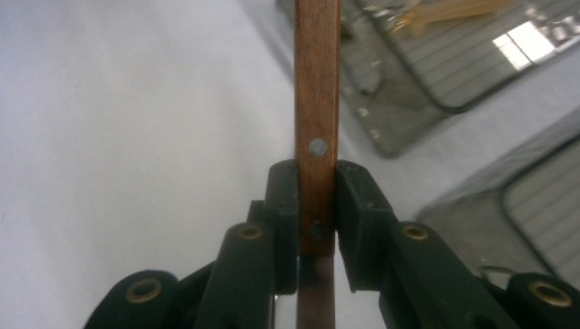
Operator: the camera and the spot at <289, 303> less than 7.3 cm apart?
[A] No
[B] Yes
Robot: A
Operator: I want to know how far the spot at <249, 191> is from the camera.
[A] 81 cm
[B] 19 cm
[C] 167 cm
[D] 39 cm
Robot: B
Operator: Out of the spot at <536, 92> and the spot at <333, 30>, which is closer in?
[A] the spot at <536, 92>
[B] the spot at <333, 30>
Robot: B
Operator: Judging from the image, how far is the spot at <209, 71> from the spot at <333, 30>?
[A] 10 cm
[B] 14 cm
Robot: B
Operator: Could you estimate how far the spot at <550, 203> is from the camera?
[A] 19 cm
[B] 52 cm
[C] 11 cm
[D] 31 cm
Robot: A
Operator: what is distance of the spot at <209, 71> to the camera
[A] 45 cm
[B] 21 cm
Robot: B
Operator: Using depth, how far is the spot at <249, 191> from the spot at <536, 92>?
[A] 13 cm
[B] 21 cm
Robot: B
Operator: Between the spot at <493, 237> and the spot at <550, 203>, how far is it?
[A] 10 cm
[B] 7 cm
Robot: A
